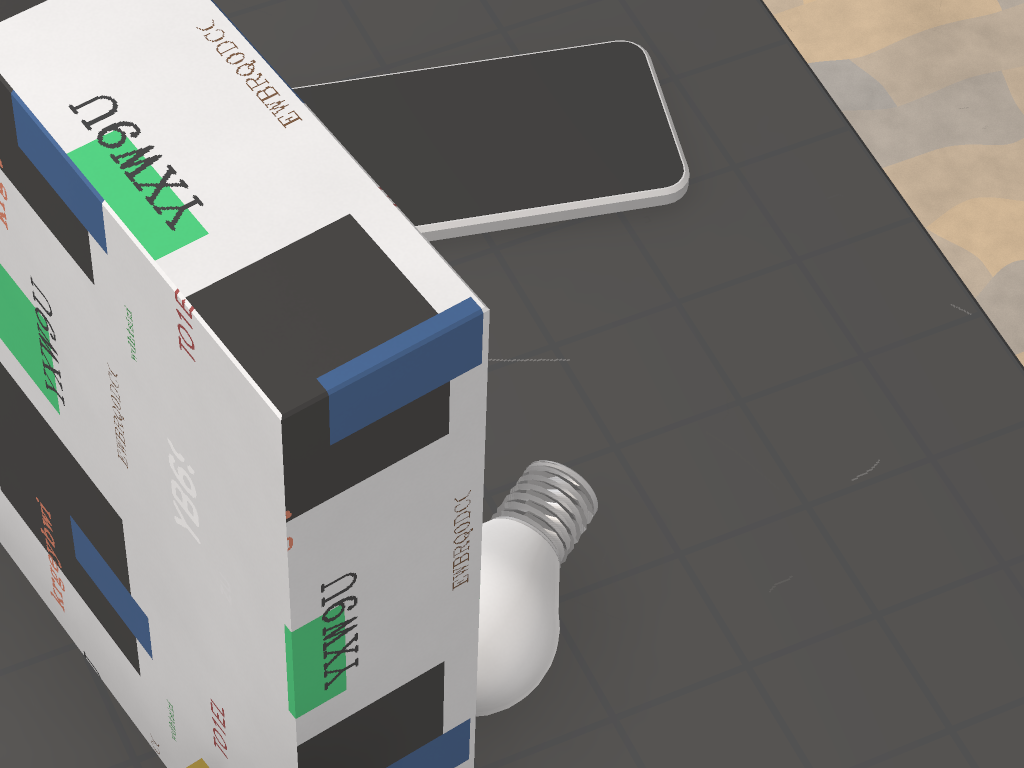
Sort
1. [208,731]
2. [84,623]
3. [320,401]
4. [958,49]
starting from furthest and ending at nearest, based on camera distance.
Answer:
[958,49]
[84,623]
[208,731]
[320,401]

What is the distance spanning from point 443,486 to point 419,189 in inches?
12.42

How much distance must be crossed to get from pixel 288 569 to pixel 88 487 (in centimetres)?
13.5

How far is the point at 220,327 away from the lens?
72.7cm

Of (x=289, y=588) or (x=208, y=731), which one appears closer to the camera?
(x=289, y=588)

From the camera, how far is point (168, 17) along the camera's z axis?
2.576 ft

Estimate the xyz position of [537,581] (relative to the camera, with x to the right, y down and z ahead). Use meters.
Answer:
(0.007, 0.057, 0.938)

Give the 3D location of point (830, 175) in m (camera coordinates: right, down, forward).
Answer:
(0.108, -0.071, 1.097)

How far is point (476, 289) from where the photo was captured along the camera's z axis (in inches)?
41.83

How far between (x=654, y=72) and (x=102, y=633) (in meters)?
0.303

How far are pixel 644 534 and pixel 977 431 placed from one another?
0.380ft

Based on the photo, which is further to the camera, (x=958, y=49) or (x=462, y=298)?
(x=958, y=49)

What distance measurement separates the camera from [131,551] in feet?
2.852

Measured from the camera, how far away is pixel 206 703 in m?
0.876

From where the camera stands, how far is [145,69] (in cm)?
77.5

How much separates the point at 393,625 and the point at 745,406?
0.841 feet

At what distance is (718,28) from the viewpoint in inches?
44.82

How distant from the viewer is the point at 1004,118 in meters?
2.285

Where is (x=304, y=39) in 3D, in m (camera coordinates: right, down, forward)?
(-0.073, -0.121, 1.130)

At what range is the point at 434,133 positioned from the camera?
3.586ft

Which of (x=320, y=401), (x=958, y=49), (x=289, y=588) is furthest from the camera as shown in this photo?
(x=958, y=49)

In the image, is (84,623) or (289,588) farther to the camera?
(84,623)

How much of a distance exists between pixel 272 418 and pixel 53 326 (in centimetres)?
13.5
